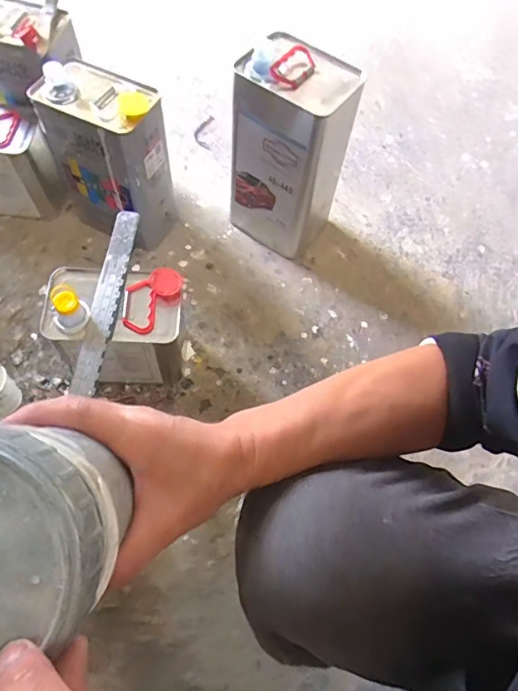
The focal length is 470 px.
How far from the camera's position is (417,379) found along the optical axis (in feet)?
1.105

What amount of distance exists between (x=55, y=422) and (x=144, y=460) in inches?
2.07

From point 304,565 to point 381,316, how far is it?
2.003 ft

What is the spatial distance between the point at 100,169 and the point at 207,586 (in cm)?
63.2

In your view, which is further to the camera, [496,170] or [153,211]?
[496,170]

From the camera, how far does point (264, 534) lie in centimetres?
30.5

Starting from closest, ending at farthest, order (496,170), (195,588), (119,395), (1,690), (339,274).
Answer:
(1,690) < (195,588) < (119,395) < (339,274) < (496,170)

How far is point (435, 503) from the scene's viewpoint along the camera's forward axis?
0.328 meters

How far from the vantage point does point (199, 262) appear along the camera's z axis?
2.850 ft

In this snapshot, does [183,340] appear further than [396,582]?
Yes

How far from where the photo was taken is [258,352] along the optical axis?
79.6 cm

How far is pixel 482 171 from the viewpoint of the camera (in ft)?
3.335

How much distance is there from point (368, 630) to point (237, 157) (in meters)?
0.679

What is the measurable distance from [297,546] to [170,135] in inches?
36.33

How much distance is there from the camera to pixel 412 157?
100.8 cm

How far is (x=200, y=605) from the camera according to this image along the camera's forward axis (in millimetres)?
626

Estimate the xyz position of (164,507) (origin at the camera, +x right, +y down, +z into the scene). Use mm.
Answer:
(-55, 95, 276)

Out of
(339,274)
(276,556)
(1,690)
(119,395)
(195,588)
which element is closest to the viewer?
(1,690)

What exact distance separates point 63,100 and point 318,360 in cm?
54.6

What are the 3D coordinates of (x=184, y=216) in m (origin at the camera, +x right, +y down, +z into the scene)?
(-0.145, -0.252, 0.920)

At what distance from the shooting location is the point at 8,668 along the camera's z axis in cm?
15.3

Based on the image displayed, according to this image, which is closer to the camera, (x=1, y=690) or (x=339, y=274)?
(x=1, y=690)

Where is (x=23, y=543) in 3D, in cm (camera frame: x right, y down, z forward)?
(-8.4, 7.1, 16.9)
